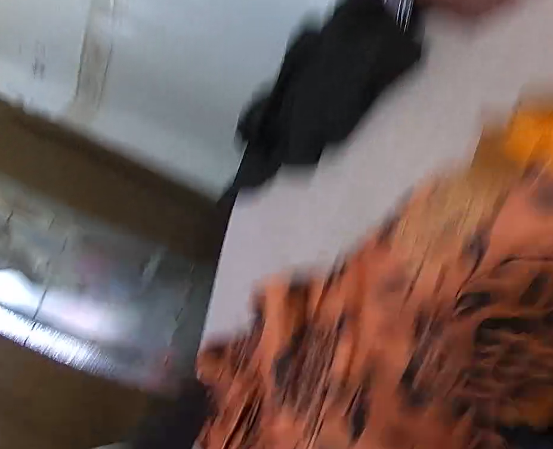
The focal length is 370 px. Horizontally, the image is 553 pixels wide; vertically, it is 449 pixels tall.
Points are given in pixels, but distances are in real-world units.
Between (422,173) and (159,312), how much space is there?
2.816 feet

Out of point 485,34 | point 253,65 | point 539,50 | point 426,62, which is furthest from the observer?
point 253,65

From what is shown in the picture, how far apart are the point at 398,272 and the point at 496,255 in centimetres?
7.8

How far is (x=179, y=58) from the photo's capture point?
0.856 m

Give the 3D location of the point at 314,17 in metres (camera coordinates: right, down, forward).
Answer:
(0.060, -0.452, 0.698)

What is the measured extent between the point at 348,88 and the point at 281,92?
0.112m

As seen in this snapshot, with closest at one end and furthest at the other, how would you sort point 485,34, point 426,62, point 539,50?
point 539,50, point 485,34, point 426,62

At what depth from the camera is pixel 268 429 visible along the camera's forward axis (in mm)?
292

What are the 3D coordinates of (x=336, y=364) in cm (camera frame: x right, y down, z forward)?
(4.2, 10.2, 24.8)

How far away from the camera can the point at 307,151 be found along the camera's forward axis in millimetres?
472

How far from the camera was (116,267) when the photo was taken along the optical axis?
94.8 centimetres

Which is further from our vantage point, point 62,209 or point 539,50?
point 62,209

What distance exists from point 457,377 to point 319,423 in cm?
12.2

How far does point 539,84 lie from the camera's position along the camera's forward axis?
217mm

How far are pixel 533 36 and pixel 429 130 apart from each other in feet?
0.482

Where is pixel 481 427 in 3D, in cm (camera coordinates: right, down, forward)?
(9.9, 10.0, 13.8)

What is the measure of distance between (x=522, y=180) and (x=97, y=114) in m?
1.182

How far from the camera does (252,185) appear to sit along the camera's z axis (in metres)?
0.703

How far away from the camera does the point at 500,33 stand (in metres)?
0.294

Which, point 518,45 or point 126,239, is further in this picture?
point 126,239

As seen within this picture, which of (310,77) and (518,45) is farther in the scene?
(310,77)

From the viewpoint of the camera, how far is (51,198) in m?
0.912

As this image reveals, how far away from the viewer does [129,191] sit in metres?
1.032
